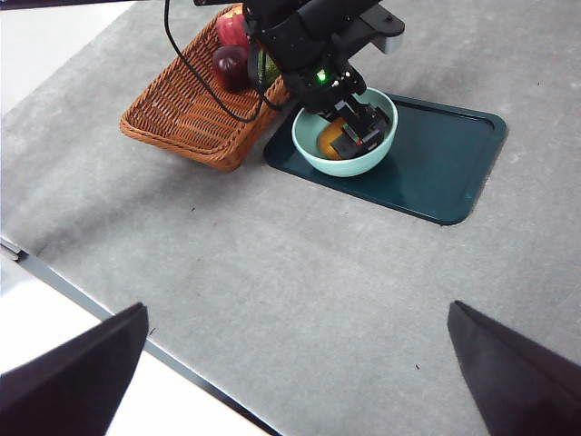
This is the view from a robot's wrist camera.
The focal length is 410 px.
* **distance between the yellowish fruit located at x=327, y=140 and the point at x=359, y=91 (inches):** 3.0
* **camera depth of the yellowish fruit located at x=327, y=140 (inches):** 18.8
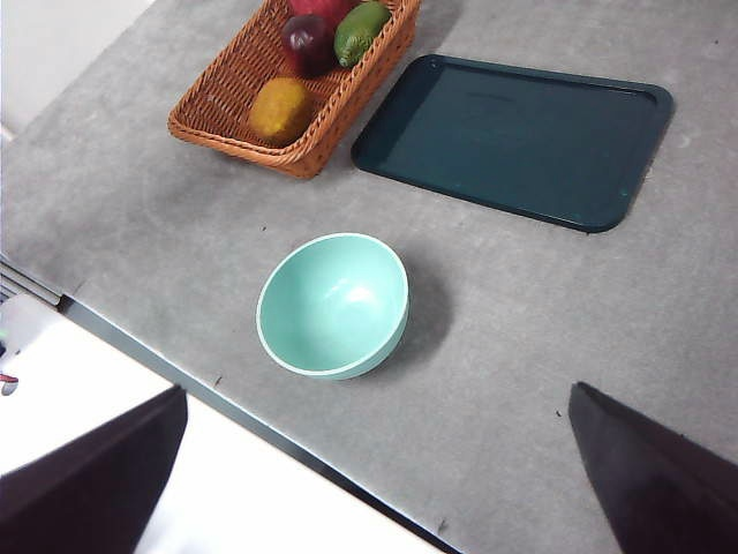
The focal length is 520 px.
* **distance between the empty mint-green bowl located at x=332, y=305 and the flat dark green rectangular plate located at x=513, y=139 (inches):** 9.0
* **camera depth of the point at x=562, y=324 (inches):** 15.2
